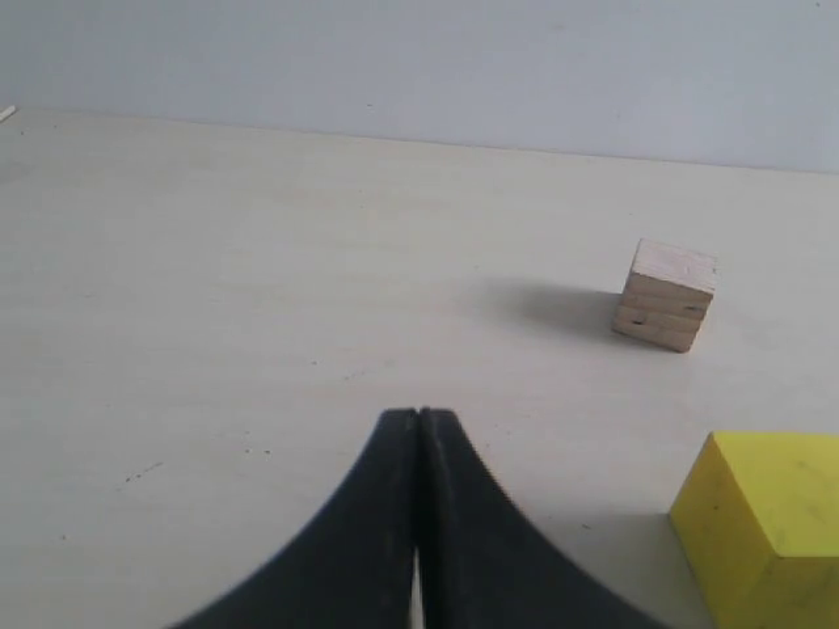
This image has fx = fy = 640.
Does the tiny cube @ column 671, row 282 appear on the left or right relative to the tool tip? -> Right
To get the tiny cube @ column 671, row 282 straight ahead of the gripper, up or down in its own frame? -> Down
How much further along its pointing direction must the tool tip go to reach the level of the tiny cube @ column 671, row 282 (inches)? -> ~10.9 inches
